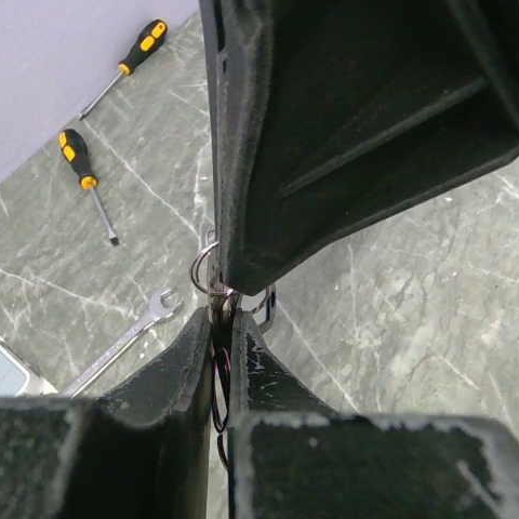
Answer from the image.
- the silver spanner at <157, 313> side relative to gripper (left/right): Left
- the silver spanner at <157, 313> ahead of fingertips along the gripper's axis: 15.3 cm
